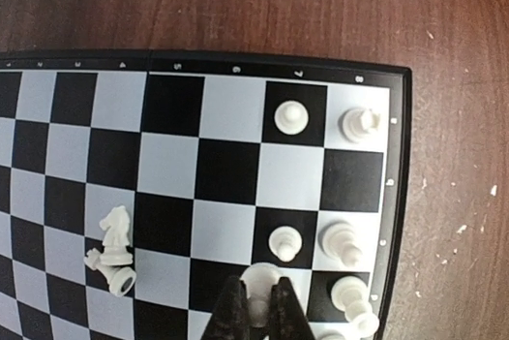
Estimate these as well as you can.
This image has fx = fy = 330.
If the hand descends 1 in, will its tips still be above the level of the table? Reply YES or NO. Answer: YES
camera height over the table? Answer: roughly 7.0 in
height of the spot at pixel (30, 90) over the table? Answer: roughly 0.6 in
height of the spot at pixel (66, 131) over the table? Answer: roughly 0.7 in
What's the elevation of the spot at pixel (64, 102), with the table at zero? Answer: roughly 0.6 in
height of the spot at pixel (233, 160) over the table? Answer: roughly 0.7 in
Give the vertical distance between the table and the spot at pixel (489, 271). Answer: roughly 0.0 in
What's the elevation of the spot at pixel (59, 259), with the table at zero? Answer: roughly 0.7 in
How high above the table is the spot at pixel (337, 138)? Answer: roughly 0.6 in
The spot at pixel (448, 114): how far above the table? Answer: roughly 0.0 in
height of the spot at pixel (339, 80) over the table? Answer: roughly 0.7 in
